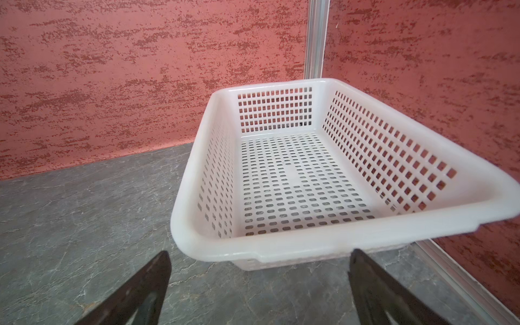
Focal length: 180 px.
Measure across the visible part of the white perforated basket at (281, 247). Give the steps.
Real size ≈ 26.3 cm
Opposite edges: (180, 187), (466, 149)
Size in the image = √((466 − 180)² + (187 − 149)²) = 289 px
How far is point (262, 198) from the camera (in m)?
0.275
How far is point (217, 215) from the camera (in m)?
0.185
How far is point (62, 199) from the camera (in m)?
0.315
